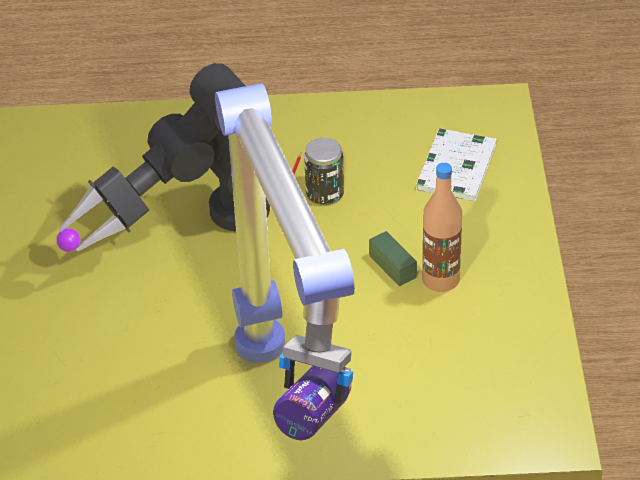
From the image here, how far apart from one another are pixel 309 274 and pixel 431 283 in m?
0.799

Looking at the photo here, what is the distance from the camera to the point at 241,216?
309.0 centimetres

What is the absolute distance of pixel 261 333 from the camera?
3312mm

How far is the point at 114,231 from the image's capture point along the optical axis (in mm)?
3447

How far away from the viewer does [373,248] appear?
3.510 metres

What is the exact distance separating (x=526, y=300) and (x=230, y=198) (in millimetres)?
643

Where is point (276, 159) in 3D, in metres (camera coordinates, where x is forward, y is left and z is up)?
(2.838, 0.071, 0.132)

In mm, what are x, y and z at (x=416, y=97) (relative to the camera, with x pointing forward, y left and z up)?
(3896, -217, 320)

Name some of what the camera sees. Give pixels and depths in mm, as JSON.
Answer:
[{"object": "book", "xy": [463, 160], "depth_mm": 3717}]

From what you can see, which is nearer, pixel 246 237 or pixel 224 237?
pixel 246 237

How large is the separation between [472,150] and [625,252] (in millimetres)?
1036

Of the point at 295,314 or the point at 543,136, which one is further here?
the point at 543,136

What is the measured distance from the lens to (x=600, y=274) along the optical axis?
457.0 centimetres

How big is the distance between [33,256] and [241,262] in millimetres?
590

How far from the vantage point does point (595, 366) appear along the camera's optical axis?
170.98 inches

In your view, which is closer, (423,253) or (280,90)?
(423,253)

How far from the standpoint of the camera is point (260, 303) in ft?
10.675

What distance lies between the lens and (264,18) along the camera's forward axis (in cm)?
539.9
